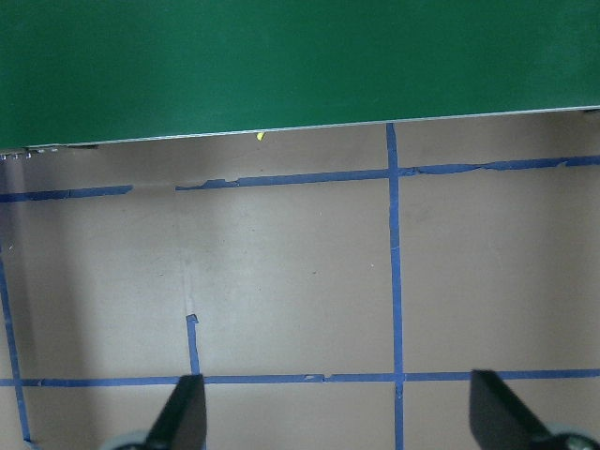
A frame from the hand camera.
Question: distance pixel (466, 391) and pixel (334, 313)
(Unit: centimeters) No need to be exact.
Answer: 18

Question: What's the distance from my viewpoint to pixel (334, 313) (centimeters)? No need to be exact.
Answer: 51

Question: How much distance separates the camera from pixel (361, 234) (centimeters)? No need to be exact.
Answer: 50

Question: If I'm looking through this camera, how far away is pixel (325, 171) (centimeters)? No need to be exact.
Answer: 49

